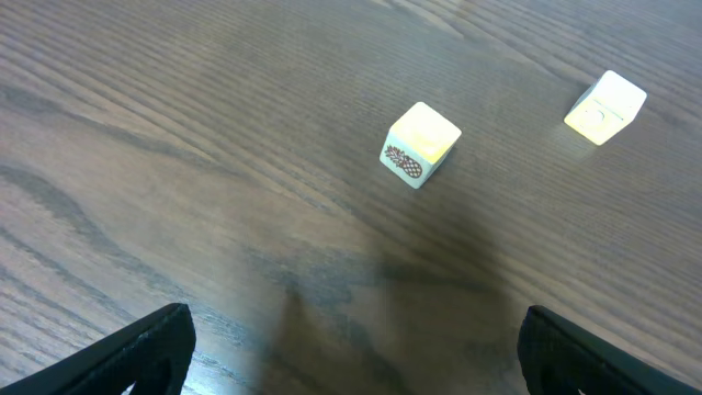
Q: To move the view from the pale cream cube seen at column 606, row 106 over to the yellow cube seen at column 420, row 143, should the camera pan right or left?
A: left
Q: If the yellow cube seen at column 420, row 143 stays put and the pale cream cube seen at column 606, row 106 is nudged sideways toward it, is the pale cream cube seen at column 606, row 106 nudged left or right?
A: left
